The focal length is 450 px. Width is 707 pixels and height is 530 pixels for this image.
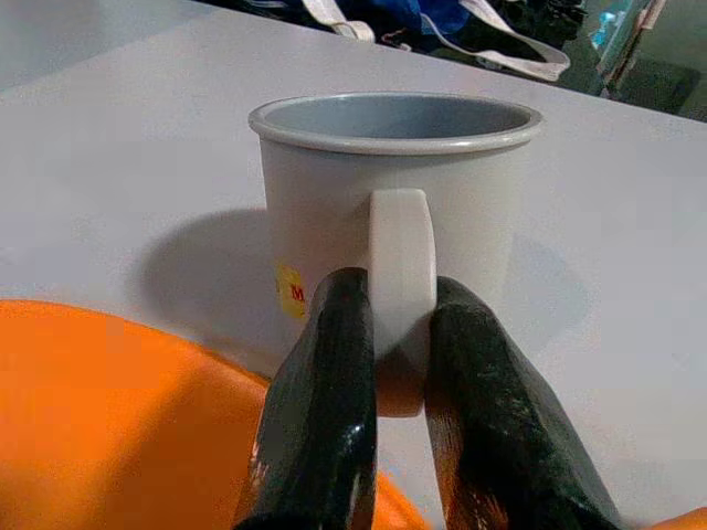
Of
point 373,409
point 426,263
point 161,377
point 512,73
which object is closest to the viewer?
point 373,409

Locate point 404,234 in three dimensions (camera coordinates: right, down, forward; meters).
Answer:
(0.010, -0.006, 0.088)

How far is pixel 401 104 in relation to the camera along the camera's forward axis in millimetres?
176

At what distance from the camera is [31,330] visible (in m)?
0.143

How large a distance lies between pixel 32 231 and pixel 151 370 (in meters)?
0.105

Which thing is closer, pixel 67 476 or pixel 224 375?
pixel 67 476

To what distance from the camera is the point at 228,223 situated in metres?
0.216

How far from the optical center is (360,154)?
10.2 cm

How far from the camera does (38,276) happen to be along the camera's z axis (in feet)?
0.573

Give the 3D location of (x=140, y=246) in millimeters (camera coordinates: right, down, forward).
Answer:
(-93, -7, 196)

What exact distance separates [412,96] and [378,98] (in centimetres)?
1.3

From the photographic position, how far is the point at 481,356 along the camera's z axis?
6.6 centimetres

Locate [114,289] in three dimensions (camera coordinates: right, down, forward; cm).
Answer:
(-9.4, 1.0, 17.5)

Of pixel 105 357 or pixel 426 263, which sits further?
pixel 105 357

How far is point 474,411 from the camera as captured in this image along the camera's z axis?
0.060 meters

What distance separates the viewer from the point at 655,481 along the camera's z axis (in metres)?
0.146

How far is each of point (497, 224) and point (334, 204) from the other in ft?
0.164

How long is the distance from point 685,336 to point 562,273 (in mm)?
57

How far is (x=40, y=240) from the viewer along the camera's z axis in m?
0.190

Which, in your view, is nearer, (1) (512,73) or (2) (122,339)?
(2) (122,339)

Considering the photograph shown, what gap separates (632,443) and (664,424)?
1.8cm

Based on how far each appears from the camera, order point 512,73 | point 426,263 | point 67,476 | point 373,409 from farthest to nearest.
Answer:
point 512,73 → point 67,476 → point 426,263 → point 373,409

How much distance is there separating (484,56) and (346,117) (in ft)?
1.368
